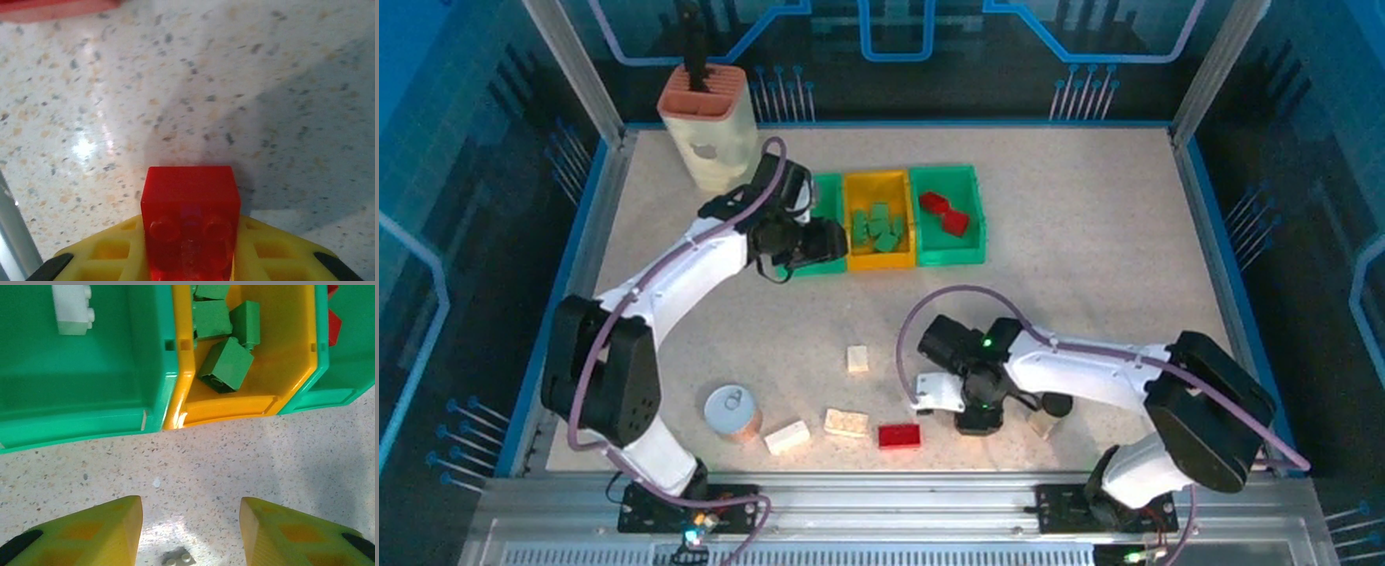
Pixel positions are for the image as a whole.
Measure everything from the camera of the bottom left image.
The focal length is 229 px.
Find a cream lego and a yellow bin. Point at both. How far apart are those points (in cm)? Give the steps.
Cream lego: pixel (73, 308), depth ≈ 15.1 cm
Yellow bin: pixel (233, 405), depth ≈ 19.6 cm
Gap in the image plane ≈ 13.1 cm
Depth gap = 19.6 - 15.1 = 4.5 cm
Total distance = √(gap in the image plane² + depth gap²) = √(13.1² + 4.5²) = 13.9 cm
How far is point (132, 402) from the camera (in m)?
0.197
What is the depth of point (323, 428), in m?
0.311
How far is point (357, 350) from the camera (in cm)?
25.6
